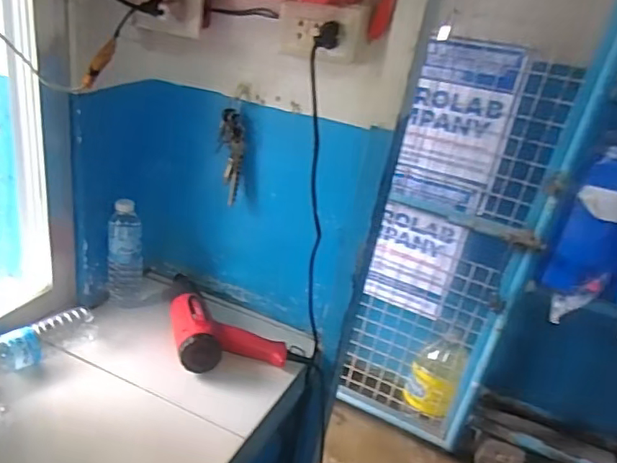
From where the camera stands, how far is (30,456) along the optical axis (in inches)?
32.80

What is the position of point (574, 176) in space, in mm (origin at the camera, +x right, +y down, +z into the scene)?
(669, -126, 1619)

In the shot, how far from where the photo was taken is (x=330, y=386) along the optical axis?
1.049m

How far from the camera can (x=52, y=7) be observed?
79.6 cm

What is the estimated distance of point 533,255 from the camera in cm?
171.2

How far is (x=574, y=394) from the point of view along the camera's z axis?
2022 millimetres

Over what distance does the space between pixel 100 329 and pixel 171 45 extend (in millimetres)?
506

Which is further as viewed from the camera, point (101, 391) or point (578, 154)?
point (578, 154)

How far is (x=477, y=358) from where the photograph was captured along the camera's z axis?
1.858 metres

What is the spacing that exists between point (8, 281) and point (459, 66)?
4.160ft

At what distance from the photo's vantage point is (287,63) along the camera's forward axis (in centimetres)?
92.2

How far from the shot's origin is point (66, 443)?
0.872 m

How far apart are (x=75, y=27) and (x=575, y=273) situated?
1425 millimetres

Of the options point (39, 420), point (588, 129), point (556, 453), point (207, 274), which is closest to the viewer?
point (39, 420)

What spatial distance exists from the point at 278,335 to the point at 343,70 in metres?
0.454

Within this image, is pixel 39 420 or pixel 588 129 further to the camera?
pixel 588 129

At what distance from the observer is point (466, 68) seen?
65.35 inches

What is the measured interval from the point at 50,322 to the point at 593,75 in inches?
53.37

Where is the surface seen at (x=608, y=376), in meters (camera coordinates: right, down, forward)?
(0.938, 0.477, 1.930)

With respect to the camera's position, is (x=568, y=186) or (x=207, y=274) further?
(x=568, y=186)

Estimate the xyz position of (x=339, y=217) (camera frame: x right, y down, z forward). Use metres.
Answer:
(0.044, -0.018, 0.969)

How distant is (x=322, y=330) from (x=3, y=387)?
0.546 m

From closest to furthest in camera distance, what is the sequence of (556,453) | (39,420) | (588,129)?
(39,420) → (588,129) → (556,453)
